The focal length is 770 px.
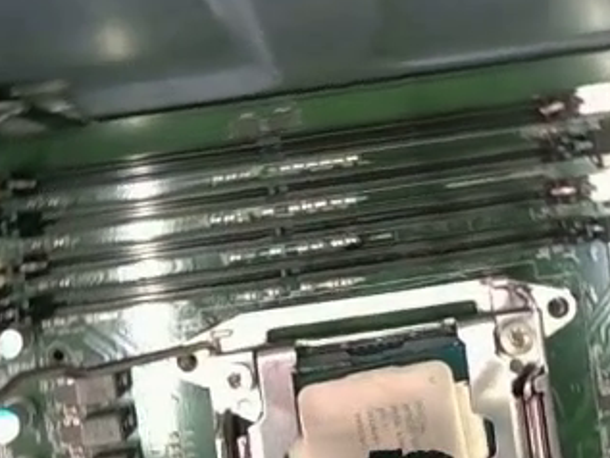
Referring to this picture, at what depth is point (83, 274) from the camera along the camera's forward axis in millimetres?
195

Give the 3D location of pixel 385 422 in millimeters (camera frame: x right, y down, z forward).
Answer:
(20, 46, 186)

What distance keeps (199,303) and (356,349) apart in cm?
4.1

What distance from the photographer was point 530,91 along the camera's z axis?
187mm

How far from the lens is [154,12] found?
12.1 centimetres

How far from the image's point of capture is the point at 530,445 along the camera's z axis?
0.612 ft

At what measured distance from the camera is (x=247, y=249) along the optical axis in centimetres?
19.3

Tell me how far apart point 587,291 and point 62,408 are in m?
0.14

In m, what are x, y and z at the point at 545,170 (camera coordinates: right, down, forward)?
(0.060, -0.015, 0.186)

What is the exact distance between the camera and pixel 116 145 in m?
0.19

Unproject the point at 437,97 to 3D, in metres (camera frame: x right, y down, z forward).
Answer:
(0.033, -0.033, 0.188)

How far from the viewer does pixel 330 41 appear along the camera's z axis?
0.484 feet

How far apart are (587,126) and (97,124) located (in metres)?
0.12

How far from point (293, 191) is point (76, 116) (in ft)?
0.19

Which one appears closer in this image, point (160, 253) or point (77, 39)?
point (77, 39)

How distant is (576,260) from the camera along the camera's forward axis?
190 millimetres

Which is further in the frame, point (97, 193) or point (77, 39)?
point (97, 193)

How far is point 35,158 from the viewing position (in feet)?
0.64

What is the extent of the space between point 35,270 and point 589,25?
144 mm

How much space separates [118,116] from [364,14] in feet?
0.28
